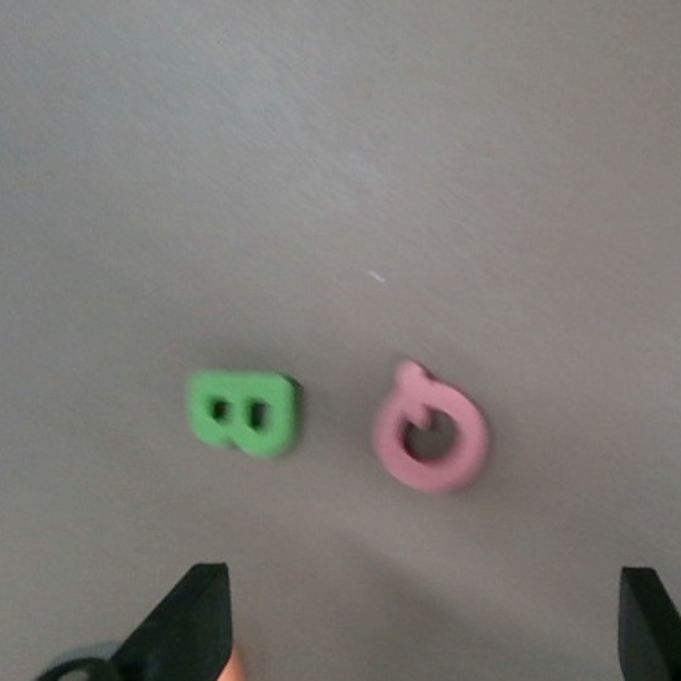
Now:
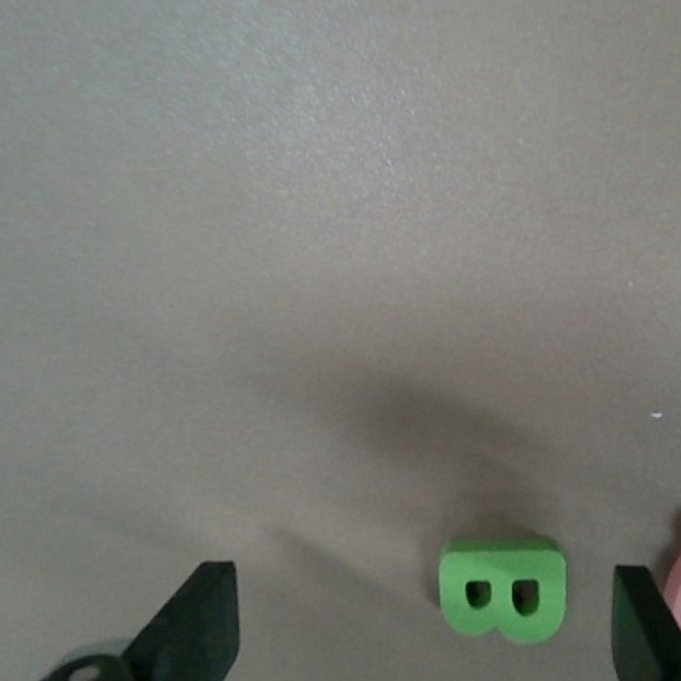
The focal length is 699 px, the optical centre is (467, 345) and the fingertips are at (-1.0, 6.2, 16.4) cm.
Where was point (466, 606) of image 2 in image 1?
[208, 419]
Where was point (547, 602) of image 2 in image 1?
[275, 423]
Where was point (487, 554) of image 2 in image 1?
[229, 376]
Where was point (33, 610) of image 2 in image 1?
out of view
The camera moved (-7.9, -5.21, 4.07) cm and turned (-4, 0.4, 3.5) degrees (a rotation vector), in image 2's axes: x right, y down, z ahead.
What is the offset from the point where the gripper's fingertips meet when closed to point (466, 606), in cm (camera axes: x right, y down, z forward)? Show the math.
Match in image 1: (208, 419)
Lens distortion: small
With the camera's turn undone = (208, 419) rotated by (4, -0.4, -3.5) degrees = (207, 386)
Parallax in x = 207 - 466 = -259 px
Pixels from centre = 207 - 467 = -260 px
Depth = (focal length · move right - pixels from centre · move ahead) / parallax = (699 · (-7.9) - (-260) · 4.07) / (-259) = (-5522.1 - (-1058.2)) / (-259) = -4463.9 / (-259) = 17.2 cm
Right of the camera = (x - centre x) · depth / focal length = (466 - 467) · 17.2 / 699 = 0.0 cm
Down from the camera = (y - centre y) · depth / focal length = (606 - 345) · 17.2 / 699 = 6.4 cm
From the fingertips = (right, down, depth) - fingertips = (0.0, 6.4, 17.2) - (-1.0, 6.2, 16.4) = (1.0, 0.2, 0.8) cm
Between the fingers? maybe
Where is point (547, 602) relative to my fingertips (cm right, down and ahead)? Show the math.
Match in image 1: (275, 423)
Lens distortion: small
With the camera's turn undone = (275, 423) rotated by (4, -0.4, -3.5) degrees = (275, 386)
Parallax in x = 275 - 547 = -272 px
Pixels from centre = 275 - 467 = -192 px
Depth = (focal length · move right - pixels from centre · move ahead) / parallax = (699 · (-7.9) - (-192) · 4.07) / (-272) = (-5522.1 - (-781.44)) / (-272) = -4740.66 / (-272) = 17.4 cm
Right of the camera = (x - centre x) · depth / focal length = (547 - 467) · 17.4 / 699 = 2.0 cm
Down from the camera = (y - centre y) · depth / focal length = (602 - 345) · 17.4 / 699 = 6.4 cm
From the fingertips = (right, down, depth) - fingertips = (2.0, 6.4, 17.4) - (-1.0, 6.2, 16.4) = (3.0, 0.2, 1.0) cm
Between the fingers? maybe
